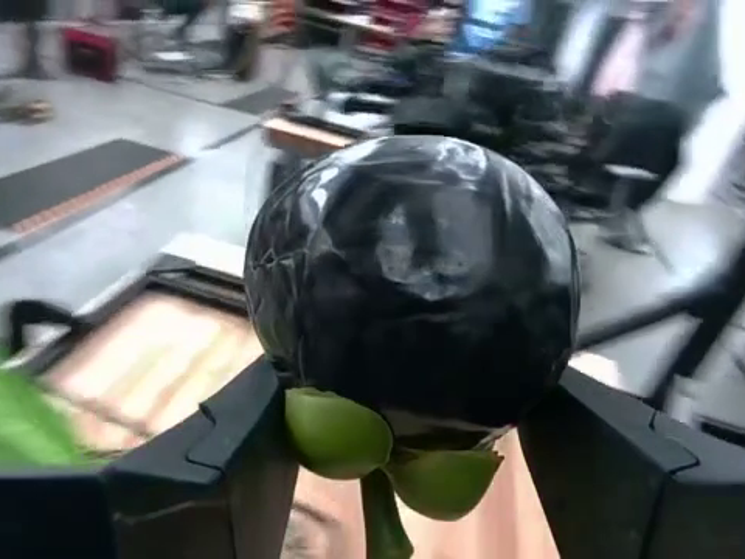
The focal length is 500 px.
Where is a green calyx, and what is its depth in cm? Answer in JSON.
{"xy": [340, 432], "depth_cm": 8.2}
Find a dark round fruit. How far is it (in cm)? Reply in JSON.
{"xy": [412, 277], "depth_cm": 8.0}
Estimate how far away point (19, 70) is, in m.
4.304
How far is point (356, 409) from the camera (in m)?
0.083
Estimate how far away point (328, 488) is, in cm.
51.1
